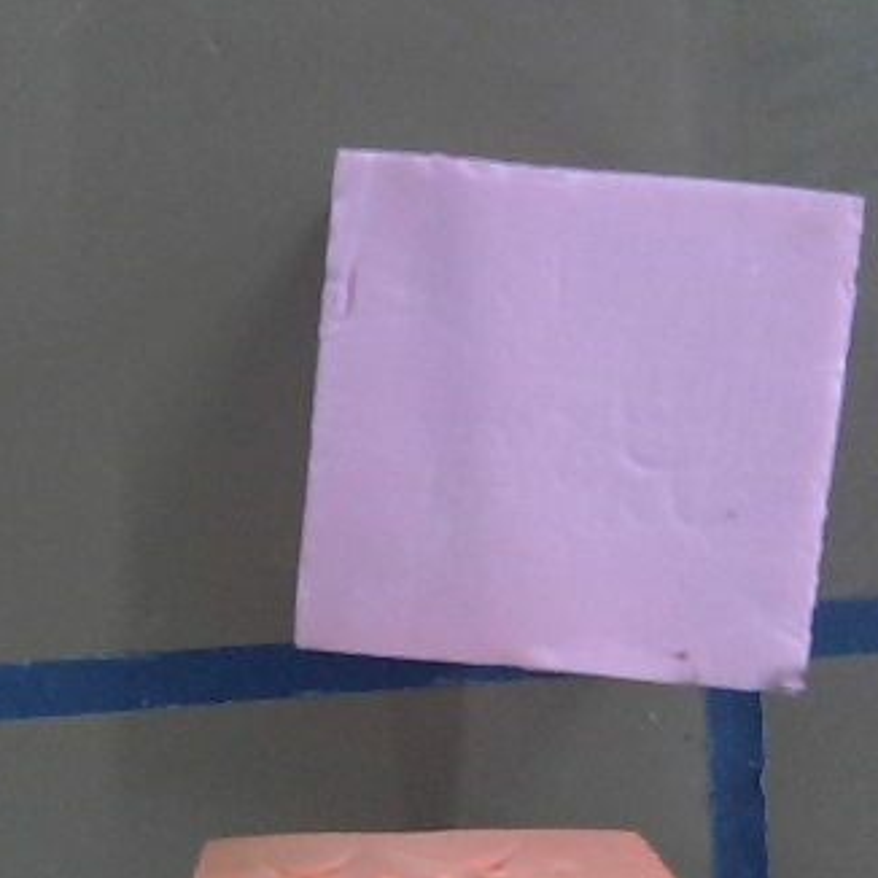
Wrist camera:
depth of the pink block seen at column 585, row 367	15 centimeters.
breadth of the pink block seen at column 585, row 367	6 centimeters.
